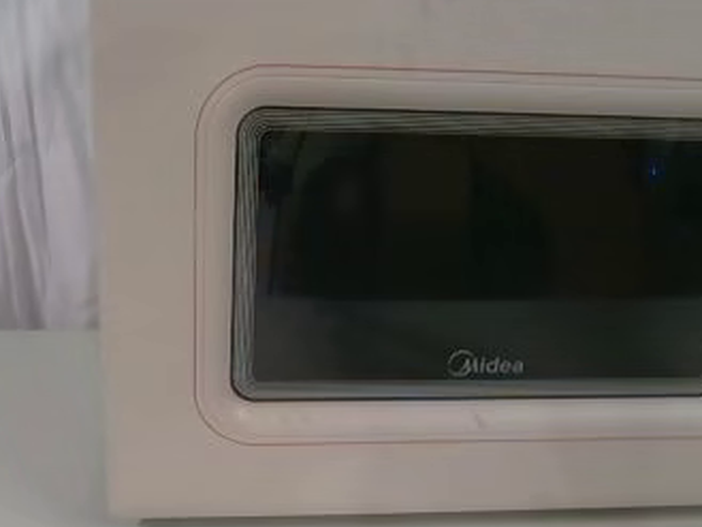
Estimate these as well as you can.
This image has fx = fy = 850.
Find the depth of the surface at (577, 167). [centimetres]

Roughly 36 centimetres.

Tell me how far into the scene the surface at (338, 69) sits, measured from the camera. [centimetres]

Roughly 32 centimetres.

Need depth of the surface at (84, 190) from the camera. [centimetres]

Roughly 65 centimetres.

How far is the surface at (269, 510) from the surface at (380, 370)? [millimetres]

Roughly 82 millimetres.

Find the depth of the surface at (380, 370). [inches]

Roughly 15 inches.

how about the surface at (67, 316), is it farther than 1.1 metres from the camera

No.

